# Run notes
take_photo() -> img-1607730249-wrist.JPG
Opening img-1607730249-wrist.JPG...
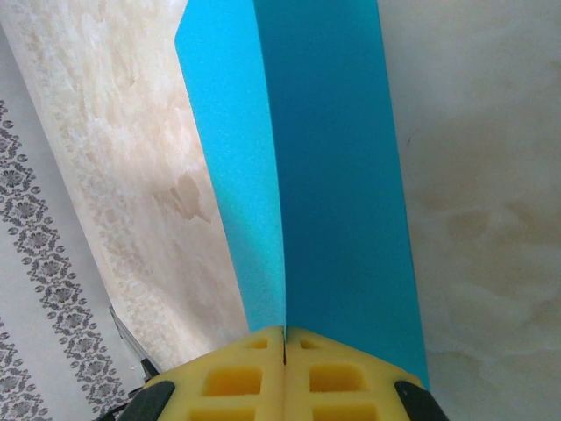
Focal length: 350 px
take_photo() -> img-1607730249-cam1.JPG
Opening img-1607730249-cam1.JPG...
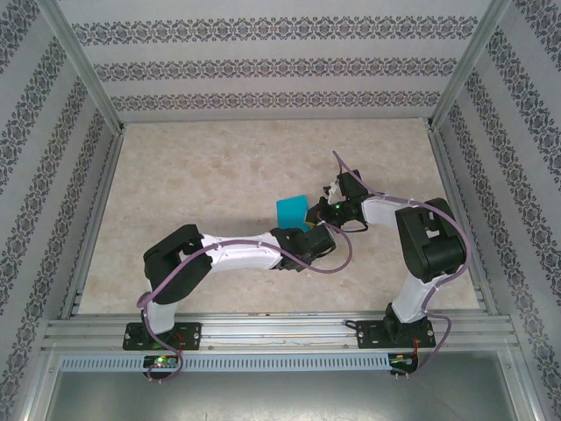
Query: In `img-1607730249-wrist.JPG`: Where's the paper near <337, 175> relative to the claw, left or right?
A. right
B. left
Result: A. right
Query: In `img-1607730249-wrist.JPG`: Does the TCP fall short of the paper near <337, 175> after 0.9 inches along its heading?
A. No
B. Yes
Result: A. No
